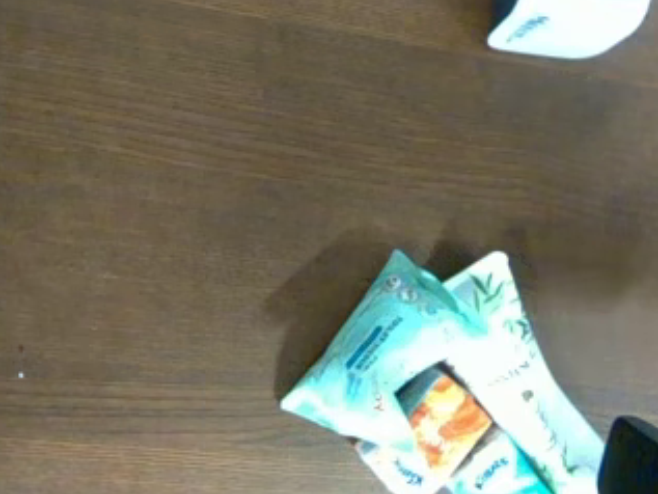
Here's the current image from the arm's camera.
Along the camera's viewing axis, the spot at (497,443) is 453 millimeters out.
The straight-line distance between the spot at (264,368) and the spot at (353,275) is 85 millimeters.
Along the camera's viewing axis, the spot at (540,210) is 489 millimeters out.
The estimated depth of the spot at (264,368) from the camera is 435 millimeters.
